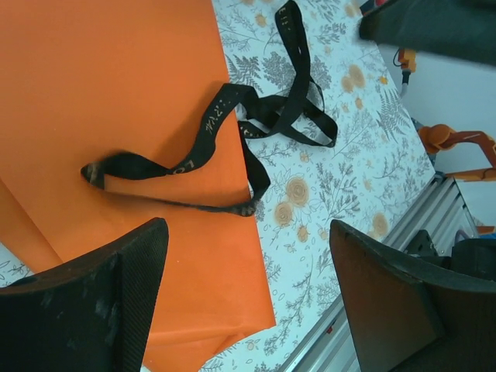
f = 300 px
The orange paper at 102,77 lies at roughly 9.7 in from the camera.
The black ribbon lies at roughly 15.9 in from the camera.
I need to move sideways to line up with the black ribbon, and the move is 1.5 in to the right.
